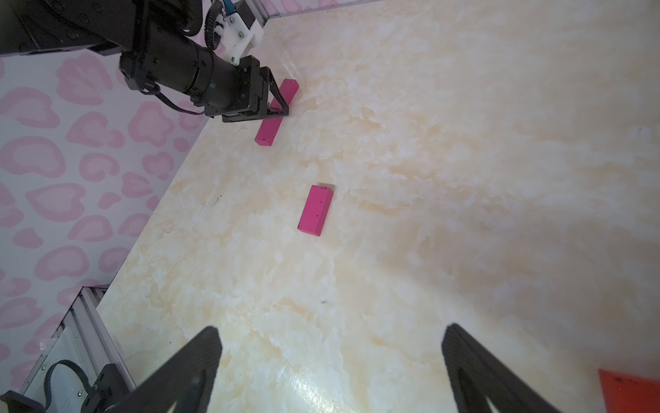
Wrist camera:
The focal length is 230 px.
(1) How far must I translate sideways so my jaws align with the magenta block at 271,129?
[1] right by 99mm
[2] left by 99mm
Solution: 2
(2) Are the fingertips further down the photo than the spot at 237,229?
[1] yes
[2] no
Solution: 1
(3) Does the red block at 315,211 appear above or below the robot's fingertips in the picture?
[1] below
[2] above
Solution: 2
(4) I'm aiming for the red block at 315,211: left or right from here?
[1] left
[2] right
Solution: 1
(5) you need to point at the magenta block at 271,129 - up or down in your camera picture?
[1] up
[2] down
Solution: 1
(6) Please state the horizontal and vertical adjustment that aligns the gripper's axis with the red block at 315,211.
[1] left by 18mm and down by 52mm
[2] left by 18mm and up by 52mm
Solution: 1
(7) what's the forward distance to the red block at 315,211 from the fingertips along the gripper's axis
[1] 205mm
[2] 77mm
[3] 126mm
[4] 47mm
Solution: 1
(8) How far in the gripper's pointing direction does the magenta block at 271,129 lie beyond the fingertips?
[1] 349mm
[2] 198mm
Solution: 1
